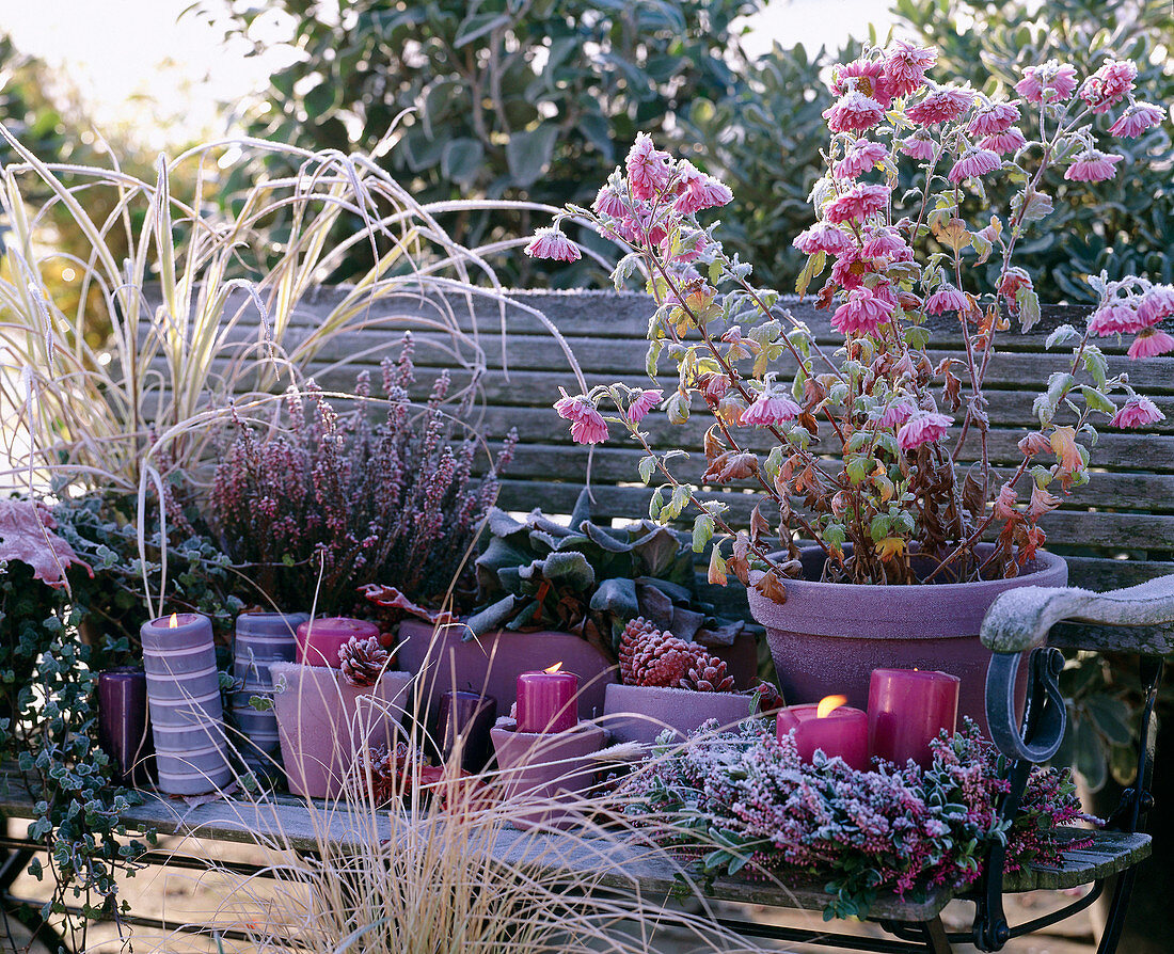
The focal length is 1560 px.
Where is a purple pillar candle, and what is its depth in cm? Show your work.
Location: (125, 722)
Opposite edges: (119, 669), (132, 786)
Size in pixels = √((132 − 119)² + (786 − 669)²) = 118 px
True size ≈ 10.7 cm
Distance from the camera = focal length × true size / size in pixels = 1560 × 10.7 / 118 = 141.5 cm
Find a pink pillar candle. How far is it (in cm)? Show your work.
Location: (910, 713)
Opposite edges: (881, 757), (936, 671)
Size in pixels = √((936 − 881)² + (757 − 671)²) = 102 px
True size ≈ 8.0 cm
Distance from the camera = focal length × true size / size in pixels = 1560 × 8.0 / 102 = 122.4 cm
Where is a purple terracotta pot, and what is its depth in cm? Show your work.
Location: (885, 632)
Opposite edges: (767, 644), (1066, 582)
Size in pixels = √((1066 − 767)² + (644 − 582)²) = 305 px
True size ≈ 24.8 cm
Distance from the camera = focal length × true size / size in pixels = 1560 × 24.8 / 305 = 126.8 cm
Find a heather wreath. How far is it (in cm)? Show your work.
Location: (849, 812)
Opposite edges: (623, 801), (1081, 820)
Size in pixels = √((1081 − 623)² + (820 − 801)²) = 458 px
True size ≈ 33.9 cm
Distance from the camera = focal length × true size / size in pixels = 1560 × 33.9 / 458 = 115.5 cm
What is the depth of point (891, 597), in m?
1.251
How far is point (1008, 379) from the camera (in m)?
1.583
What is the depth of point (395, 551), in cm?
156.5
